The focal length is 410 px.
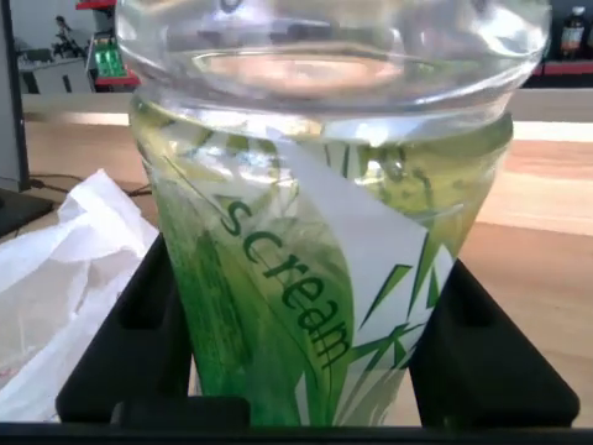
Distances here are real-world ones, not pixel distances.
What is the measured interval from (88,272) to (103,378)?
47.8cm

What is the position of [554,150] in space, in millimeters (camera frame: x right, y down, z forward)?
(293, -83, 484)

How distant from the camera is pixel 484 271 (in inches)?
18.86

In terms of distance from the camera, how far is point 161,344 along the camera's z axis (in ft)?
0.241

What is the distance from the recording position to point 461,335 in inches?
3.15

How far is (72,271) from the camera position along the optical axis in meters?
0.475

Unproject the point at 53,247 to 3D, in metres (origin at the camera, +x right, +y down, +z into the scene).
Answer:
(-0.287, 0.030, 0.455)

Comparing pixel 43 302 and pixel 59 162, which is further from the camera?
pixel 59 162

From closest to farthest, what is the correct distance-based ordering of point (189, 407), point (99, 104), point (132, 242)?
point (189, 407)
point (132, 242)
point (99, 104)

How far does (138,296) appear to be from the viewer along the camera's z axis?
85mm

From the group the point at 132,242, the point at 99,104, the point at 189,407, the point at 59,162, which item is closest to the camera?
the point at 189,407

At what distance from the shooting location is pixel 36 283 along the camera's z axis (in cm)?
44.5

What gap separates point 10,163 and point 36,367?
13.68 inches

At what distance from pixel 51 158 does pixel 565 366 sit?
0.913 m

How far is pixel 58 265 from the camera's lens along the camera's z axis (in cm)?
46.3

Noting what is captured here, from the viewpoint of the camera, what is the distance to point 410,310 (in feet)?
0.257

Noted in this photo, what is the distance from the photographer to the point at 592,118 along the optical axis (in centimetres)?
38.8

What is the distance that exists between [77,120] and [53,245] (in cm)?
25.2

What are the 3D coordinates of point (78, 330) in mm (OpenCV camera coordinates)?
(-183, 91, 325)

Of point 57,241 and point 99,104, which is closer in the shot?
point 57,241

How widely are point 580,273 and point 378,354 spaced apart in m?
0.485

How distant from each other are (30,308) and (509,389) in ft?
1.656
